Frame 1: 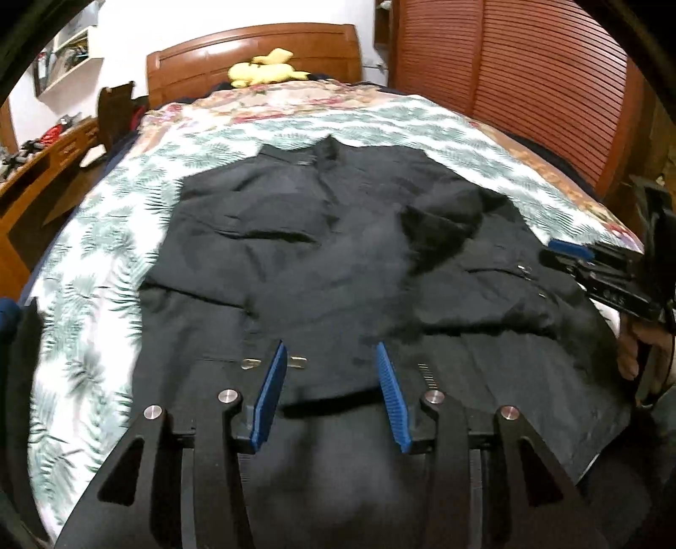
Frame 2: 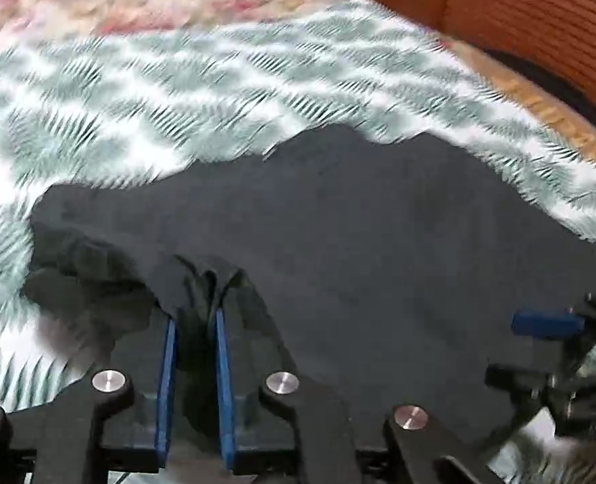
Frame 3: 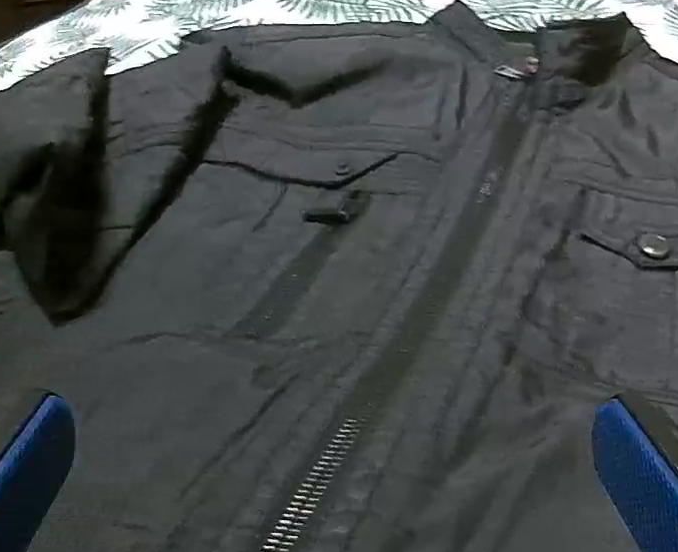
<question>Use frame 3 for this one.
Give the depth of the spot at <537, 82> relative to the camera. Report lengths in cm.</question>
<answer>35.4 centimetres</answer>
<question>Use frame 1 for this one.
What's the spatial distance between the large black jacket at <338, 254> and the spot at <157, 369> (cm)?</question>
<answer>18.8 centimetres</answer>
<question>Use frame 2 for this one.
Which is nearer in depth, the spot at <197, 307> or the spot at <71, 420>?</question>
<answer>the spot at <71, 420></answer>
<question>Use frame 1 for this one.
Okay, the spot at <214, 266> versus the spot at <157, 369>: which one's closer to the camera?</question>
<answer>the spot at <157, 369></answer>
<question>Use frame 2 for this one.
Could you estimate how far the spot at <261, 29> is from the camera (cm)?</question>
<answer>88.9 centimetres</answer>
